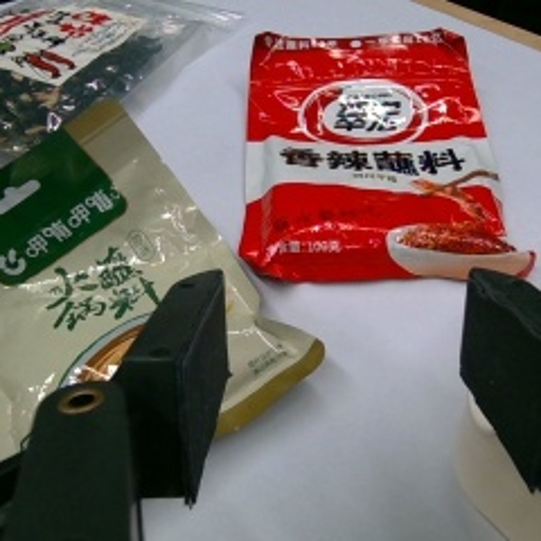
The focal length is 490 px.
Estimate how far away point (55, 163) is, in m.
0.239
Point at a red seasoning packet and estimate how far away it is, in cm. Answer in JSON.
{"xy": [373, 179], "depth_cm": 28.0}
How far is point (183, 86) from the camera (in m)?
0.368
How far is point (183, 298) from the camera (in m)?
0.092
